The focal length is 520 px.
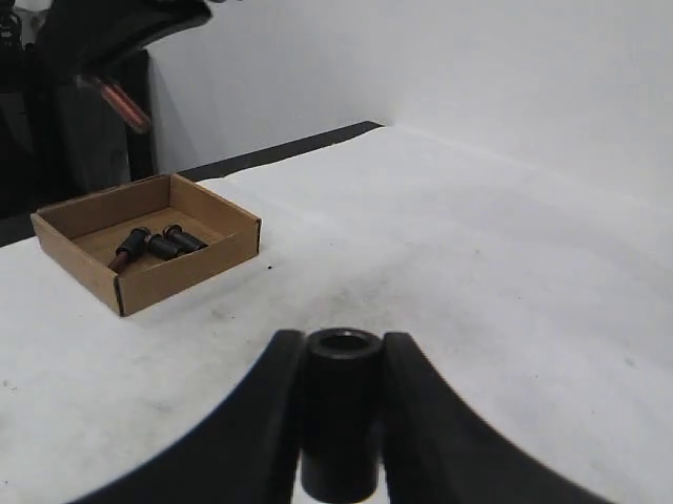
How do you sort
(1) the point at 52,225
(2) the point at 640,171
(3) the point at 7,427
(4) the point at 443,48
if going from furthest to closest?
(4) the point at 443,48, (2) the point at 640,171, (1) the point at 52,225, (3) the point at 7,427

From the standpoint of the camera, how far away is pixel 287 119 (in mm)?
1101

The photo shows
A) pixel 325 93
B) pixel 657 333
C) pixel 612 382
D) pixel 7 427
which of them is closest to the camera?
pixel 7 427

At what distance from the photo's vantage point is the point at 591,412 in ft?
1.200

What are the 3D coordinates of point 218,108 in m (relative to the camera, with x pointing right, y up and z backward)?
(-0.286, 0.291, -1.248)

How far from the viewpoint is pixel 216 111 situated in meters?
1.261

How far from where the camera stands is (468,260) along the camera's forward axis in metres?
0.537

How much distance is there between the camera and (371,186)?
0.696 metres

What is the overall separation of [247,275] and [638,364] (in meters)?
0.337

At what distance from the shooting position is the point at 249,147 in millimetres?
1228

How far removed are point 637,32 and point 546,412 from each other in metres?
0.501

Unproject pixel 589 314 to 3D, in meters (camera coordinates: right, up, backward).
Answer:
(0.225, -0.076, -0.468)

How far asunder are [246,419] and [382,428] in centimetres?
4.1

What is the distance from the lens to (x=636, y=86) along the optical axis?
2.139ft

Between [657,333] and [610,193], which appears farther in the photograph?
[610,193]

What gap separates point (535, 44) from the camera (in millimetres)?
714

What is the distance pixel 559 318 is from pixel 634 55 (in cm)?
38.2

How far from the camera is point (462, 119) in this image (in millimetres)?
832

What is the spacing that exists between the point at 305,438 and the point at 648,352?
0.412 metres

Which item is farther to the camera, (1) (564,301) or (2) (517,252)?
(2) (517,252)

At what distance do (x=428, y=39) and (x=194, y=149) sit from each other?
0.796m

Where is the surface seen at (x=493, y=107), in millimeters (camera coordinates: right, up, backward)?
(237, 185, -789)
